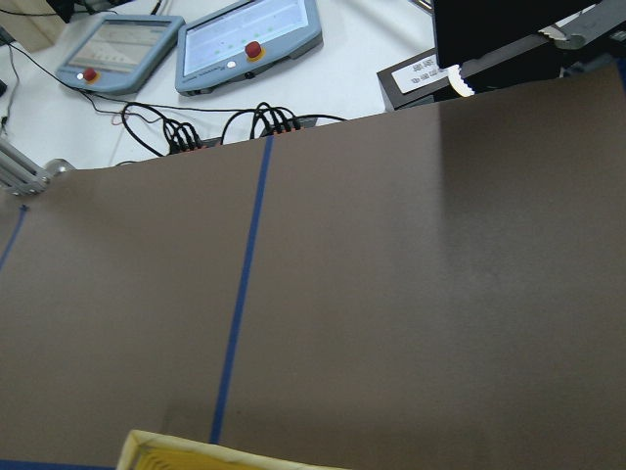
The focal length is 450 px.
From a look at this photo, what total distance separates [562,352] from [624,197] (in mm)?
154

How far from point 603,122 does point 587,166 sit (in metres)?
0.055

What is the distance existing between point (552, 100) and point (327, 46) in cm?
44.9

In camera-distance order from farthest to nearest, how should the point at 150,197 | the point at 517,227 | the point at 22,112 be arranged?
the point at 22,112 > the point at 150,197 > the point at 517,227

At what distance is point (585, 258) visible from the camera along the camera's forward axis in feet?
1.260

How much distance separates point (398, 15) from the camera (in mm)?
780

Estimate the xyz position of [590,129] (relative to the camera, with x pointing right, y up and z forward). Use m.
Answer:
(0.272, 0.102, 0.441)

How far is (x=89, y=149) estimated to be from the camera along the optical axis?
3.146 ft

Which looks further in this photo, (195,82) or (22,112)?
(22,112)

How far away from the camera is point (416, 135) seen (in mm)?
518

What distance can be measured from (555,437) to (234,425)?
27.1 cm

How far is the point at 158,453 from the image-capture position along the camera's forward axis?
1.211 ft

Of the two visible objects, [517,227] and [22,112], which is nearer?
[517,227]

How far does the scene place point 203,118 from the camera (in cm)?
84.1

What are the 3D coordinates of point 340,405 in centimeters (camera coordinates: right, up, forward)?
(2.4, -15.2, 39.8)

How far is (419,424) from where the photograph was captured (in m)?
0.367

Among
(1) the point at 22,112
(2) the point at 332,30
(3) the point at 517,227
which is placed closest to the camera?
(3) the point at 517,227

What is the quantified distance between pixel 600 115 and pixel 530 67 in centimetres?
13.8

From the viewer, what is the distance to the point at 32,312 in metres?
0.606

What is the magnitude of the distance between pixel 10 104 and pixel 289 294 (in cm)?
116.9

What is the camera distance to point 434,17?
1.480 feet

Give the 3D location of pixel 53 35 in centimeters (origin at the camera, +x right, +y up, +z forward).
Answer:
(-70.7, 53.8, 122.3)

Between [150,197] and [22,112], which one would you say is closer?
[150,197]
